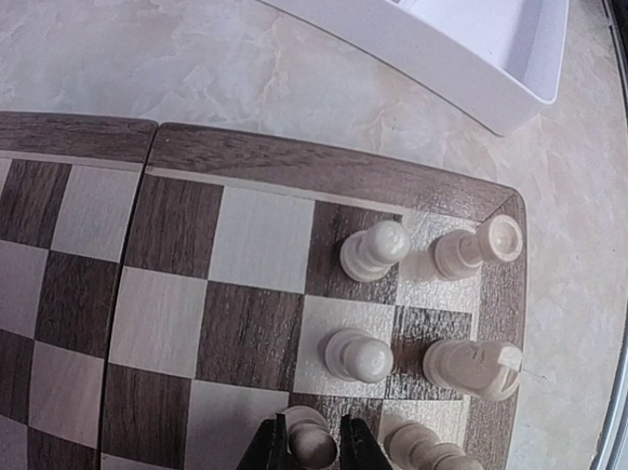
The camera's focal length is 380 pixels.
### What distance is pixel x=560, y=438 from the camera at? Tell me briefly.
Somewhere near 14.3 cm.

### What is the depth value of pixel x=333, y=29? Tell me briefly.
About 16.9 cm.

### In this picture, how far from the camera is pixel x=507, y=23? Tell me briefly.
The depth is 19.7 cm.

